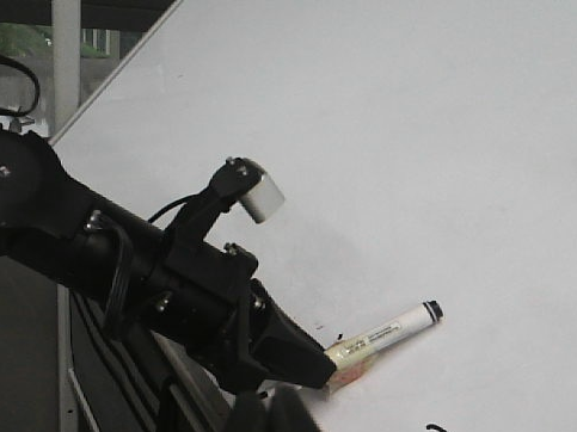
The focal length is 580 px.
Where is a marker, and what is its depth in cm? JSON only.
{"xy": [354, 355], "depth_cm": 39.0}
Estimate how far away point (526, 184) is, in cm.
39.6
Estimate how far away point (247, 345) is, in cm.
30.2
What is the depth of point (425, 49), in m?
0.52
